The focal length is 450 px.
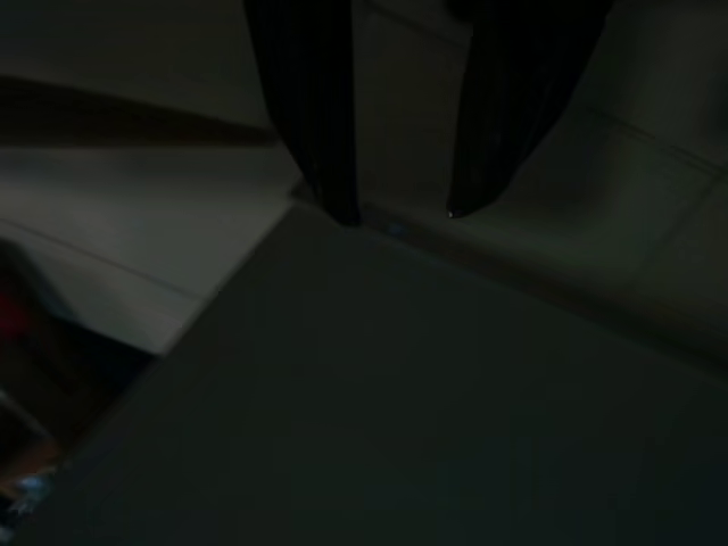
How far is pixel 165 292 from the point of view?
0.900 meters

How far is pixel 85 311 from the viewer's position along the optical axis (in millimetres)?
940

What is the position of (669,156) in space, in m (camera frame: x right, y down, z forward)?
(0.463, -0.189, 0.683)

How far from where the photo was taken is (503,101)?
7.8 centimetres

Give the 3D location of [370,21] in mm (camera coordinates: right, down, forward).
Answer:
(13, -372, 649)

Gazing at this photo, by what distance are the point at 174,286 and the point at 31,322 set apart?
0.931ft

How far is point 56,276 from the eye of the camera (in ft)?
2.999

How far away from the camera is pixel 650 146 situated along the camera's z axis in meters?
0.680

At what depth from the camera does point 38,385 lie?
2.809ft

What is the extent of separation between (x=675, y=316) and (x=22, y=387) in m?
1.184

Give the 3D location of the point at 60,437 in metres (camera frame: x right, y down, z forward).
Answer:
(-0.558, 0.288, 0.851)

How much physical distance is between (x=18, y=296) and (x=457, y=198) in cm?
104.0

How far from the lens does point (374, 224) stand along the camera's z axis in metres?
0.711

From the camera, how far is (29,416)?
0.826 m

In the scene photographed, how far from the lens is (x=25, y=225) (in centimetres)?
87.2

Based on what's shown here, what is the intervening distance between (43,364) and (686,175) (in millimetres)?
1165
